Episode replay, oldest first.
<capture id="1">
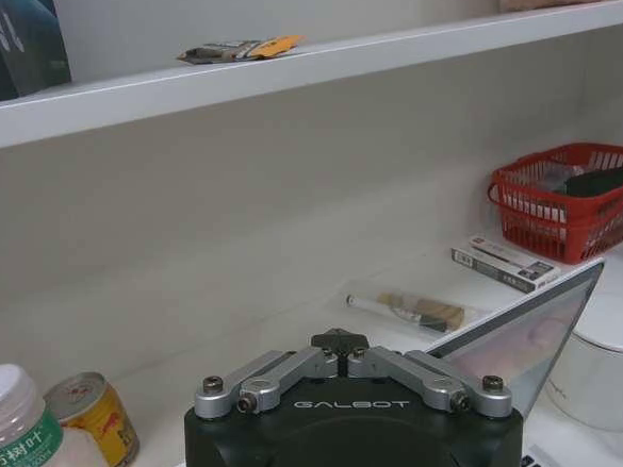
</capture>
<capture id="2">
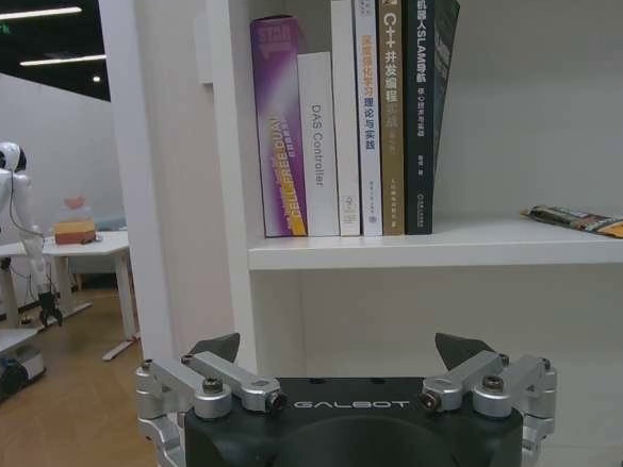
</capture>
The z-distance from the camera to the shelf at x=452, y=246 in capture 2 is 33.3 centimeters.
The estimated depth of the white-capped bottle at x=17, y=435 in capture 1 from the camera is 23.7 centimeters.
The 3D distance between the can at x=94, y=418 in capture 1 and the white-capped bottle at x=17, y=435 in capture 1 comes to 14.6 centimeters.
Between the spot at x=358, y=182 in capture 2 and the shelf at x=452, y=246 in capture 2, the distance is 10.6 centimeters.
